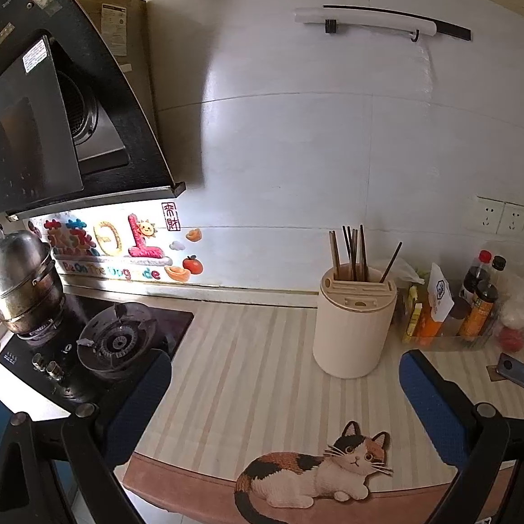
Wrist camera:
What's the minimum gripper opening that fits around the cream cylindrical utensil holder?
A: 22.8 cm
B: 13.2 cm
B
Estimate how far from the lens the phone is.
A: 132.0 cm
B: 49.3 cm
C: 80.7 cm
B
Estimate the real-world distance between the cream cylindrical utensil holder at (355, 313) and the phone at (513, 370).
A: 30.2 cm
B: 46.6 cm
B
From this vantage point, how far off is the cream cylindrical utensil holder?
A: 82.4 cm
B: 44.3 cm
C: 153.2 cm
B
